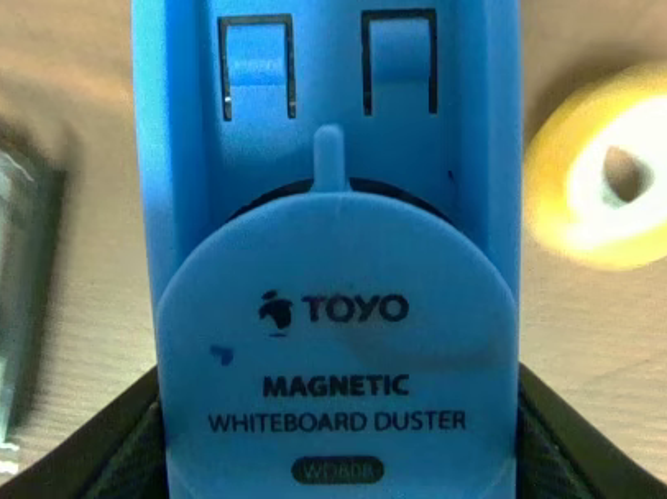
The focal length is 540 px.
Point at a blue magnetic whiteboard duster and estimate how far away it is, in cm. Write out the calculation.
Position in the image: (327, 33)
Opposite edges: (143, 203), (518, 203)
Size in pixels = 518 - 143 = 375 px
True size ≈ 5.3 cm
Depth = focal length * true size / size in pixels = 540 * 5.3 / 375 = 7.6 cm
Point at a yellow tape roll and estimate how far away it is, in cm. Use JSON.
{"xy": [656, 114], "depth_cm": 15.8}
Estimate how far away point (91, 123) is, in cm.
17.9
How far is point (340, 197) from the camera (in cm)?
6.9
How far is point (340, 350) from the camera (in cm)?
7.2
